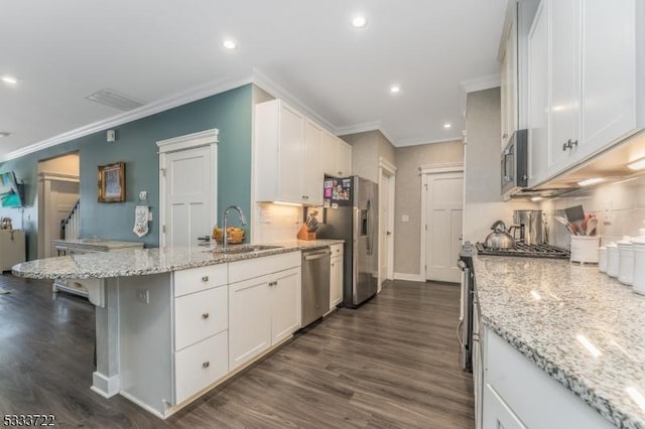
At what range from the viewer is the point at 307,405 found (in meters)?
1.76

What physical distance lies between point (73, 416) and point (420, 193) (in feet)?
17.1

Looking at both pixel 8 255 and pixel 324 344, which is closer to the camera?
pixel 324 344

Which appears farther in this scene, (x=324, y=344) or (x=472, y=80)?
(x=472, y=80)

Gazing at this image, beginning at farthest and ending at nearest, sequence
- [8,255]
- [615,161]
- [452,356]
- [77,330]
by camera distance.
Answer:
1. [8,255]
2. [77,330]
3. [452,356]
4. [615,161]

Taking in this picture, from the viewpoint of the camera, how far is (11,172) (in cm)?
625

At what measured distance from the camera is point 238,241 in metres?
2.98

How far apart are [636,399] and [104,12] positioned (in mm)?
3338

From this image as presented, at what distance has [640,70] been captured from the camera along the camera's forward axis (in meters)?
0.69

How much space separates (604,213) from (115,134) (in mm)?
5687

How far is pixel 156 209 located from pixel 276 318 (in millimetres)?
2520

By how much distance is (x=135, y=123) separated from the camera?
4062 millimetres

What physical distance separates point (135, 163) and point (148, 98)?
1.03 m

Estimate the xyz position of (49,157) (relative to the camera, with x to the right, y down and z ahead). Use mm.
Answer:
(-5418, -1132, 5473)

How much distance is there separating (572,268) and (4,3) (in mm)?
4143

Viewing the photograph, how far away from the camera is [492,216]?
294 cm

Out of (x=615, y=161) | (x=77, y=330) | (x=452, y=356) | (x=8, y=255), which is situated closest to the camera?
(x=615, y=161)

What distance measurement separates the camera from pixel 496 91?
9.98 feet

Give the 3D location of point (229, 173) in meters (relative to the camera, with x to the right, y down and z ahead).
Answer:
(-1.08, -0.47, 3.19)

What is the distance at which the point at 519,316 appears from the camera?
2.56 ft

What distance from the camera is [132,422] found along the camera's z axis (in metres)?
1.61

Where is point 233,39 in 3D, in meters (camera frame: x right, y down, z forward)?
(-0.80, -1.57, 2.48)

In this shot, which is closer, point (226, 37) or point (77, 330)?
point (226, 37)
